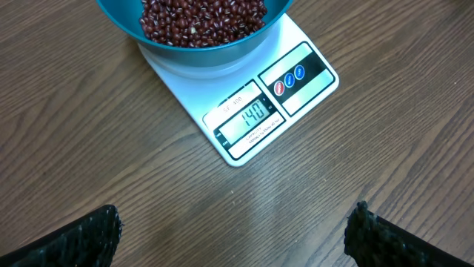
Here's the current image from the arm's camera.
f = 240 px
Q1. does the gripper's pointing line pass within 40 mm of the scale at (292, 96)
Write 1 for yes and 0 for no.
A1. 0

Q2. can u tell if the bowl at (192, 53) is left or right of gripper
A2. Left

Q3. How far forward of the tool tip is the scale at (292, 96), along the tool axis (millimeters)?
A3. About 173 mm

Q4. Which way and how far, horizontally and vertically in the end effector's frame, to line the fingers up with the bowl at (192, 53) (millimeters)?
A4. Left by 32 mm, up by 48 mm

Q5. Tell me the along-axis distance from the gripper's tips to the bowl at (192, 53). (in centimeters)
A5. About 11.1 cm

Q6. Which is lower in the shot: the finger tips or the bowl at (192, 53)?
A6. The finger tips

